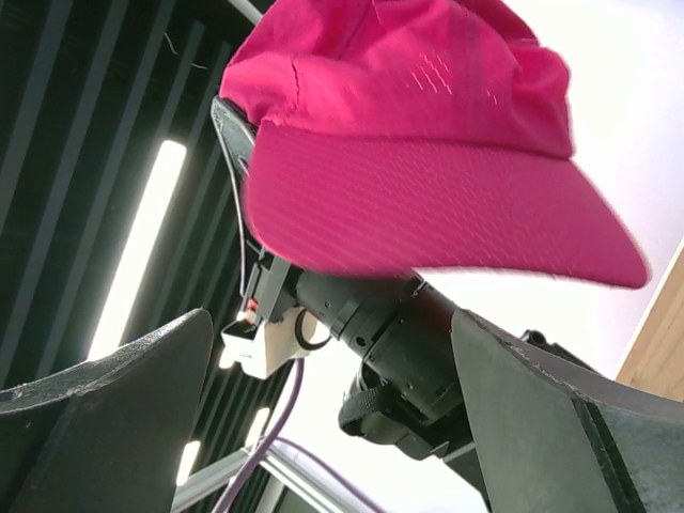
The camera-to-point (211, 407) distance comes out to 265.0cm.
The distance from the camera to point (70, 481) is 6.9cm.
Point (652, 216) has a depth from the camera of 59.9cm.
